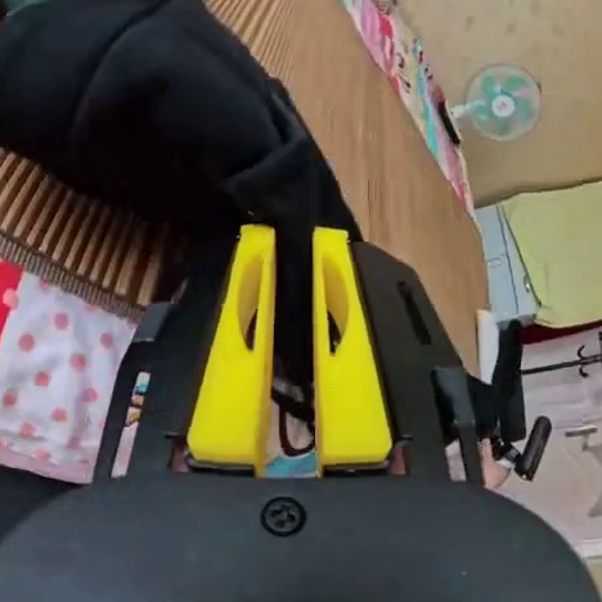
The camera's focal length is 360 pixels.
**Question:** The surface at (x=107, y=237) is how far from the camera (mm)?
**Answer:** 194 mm

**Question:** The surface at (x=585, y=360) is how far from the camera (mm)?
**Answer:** 1942 mm

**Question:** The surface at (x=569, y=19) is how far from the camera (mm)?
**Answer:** 1048 mm

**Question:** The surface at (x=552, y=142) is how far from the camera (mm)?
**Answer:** 1752 mm

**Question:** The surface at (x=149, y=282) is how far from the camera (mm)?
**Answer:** 216 mm

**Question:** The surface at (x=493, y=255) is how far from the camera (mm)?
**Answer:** 2210 mm

